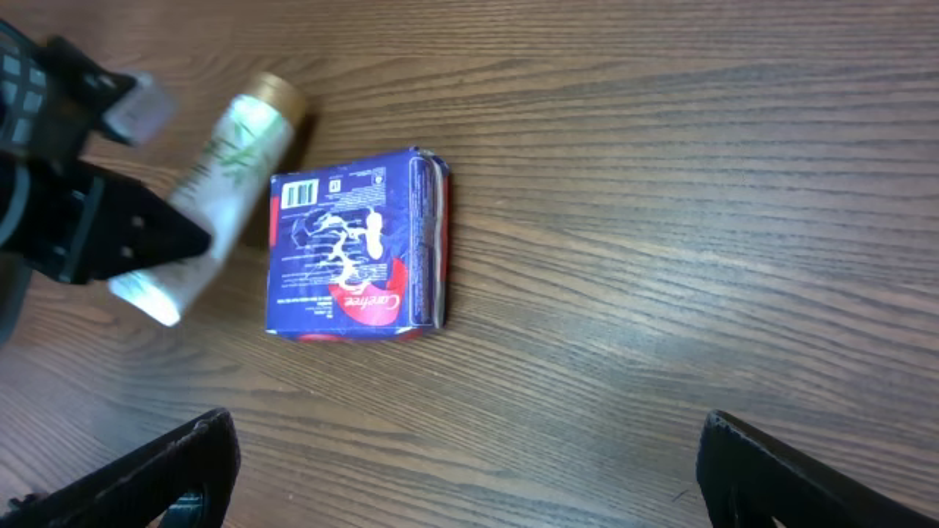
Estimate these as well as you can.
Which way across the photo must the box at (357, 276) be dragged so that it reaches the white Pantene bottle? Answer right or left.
Left
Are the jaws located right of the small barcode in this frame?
Yep
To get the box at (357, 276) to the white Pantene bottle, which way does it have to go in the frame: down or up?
Up
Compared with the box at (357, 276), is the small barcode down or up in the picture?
Up
